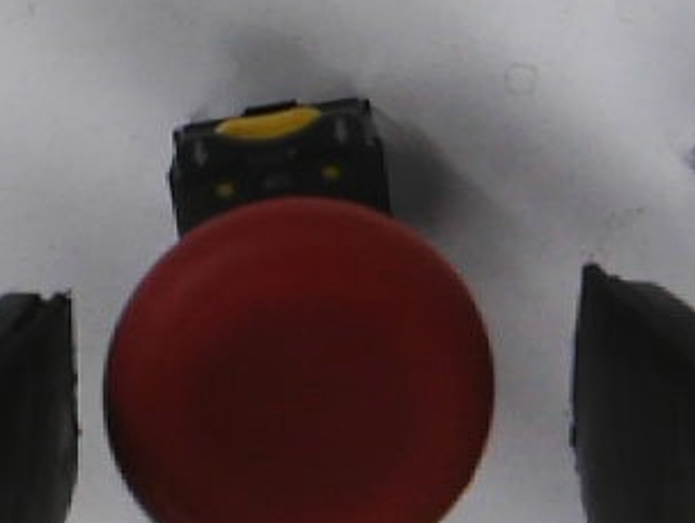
- the surface at (647, 342) depth estimate: 4.0 inches
- range to the surface at (512, 397): 7.8 inches
- d(the surface at (647, 342), the surface at (267, 294)): 1.4 inches
- front-most of the surface at (271, 166), the surface at (682, 340): the surface at (682, 340)
- range the surface at (271, 166) to the surface at (455, 258): 2.2 inches
- depth reading for the surface at (267, 294): 4.3 inches
